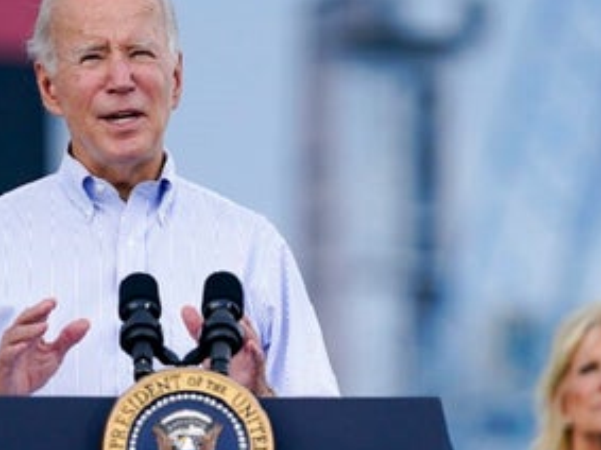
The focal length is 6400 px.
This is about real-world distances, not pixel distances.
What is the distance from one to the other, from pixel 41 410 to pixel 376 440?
18.6 inches

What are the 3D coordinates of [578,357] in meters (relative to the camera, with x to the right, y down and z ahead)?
(0.68, 0.33, 15.71)

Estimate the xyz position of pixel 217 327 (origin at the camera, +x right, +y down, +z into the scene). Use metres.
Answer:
(-0.11, 0.14, 8.88)

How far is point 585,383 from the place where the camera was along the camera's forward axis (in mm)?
15706

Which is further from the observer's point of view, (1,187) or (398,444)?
(1,187)

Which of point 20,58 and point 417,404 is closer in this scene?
point 417,404

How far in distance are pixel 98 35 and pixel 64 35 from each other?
0.31ft

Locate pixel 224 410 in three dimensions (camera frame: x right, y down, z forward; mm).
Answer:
(-104, 253, 8710)

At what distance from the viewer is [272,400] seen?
347 inches

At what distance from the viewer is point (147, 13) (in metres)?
9.50

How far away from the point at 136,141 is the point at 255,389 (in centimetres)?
52

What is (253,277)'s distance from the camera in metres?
9.73

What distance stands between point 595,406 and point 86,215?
236 inches

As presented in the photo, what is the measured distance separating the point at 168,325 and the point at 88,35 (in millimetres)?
448

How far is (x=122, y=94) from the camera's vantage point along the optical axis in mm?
9471

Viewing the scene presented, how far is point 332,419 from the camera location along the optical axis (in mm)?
8819

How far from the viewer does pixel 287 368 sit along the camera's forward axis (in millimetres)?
9725

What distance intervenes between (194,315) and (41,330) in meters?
0.33

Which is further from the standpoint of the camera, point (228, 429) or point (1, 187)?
point (1, 187)

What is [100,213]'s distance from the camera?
32.0 feet

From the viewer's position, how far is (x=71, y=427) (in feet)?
28.6
